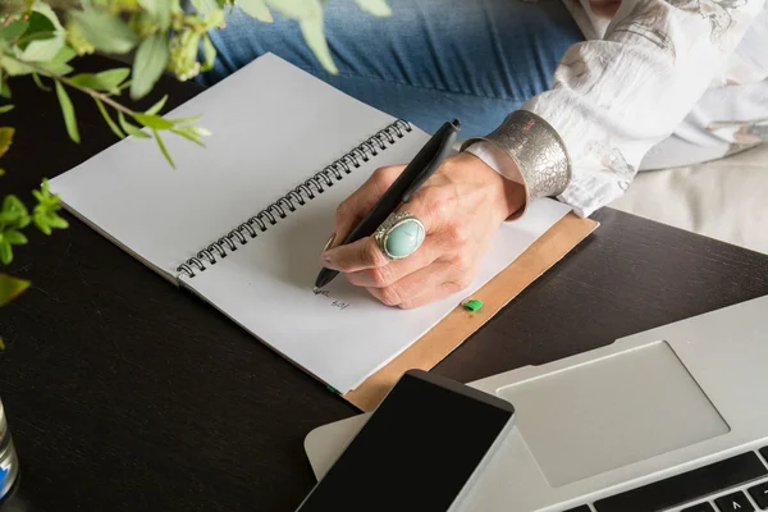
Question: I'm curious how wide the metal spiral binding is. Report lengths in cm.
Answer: 1.2 centimetres

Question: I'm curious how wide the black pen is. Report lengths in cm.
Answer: 1.3 centimetres

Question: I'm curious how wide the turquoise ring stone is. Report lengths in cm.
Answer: 2.5 centimetres

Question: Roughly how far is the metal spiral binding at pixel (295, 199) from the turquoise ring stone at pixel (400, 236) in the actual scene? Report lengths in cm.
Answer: 10.1 centimetres

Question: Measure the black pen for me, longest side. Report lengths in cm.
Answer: 13.3 centimetres

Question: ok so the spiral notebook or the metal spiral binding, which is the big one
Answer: the spiral notebook

